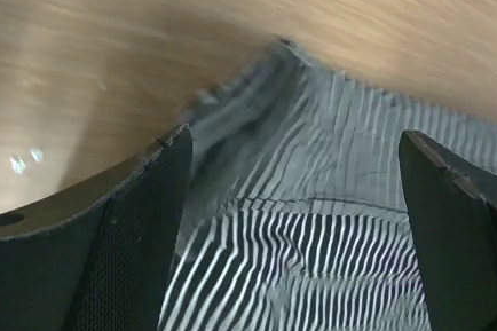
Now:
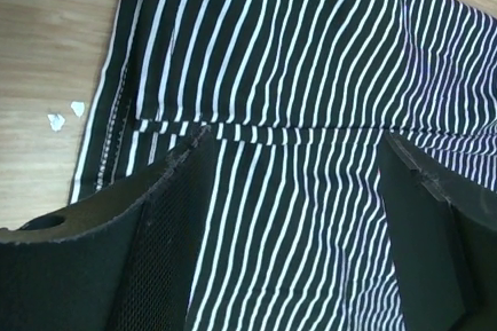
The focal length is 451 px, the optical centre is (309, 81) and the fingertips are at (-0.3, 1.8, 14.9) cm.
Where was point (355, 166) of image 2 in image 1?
[283, 229]
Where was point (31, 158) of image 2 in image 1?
out of view
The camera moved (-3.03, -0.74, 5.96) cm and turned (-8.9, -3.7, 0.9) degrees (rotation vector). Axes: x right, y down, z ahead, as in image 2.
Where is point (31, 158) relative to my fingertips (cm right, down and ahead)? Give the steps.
Match in image 1: out of view, so can't triangulate
Estimated depth ≈ 19.5 cm
Right of the camera ≈ -12.2 cm
Down from the camera ≈ 3.4 cm
Offset = (right, down, depth) − fingertips = (-12.2, 3.4, 19.5) − (-0.3, 1.8, 14.9) = (-11.9, 1.6, 4.6) cm
Between the fingers? no
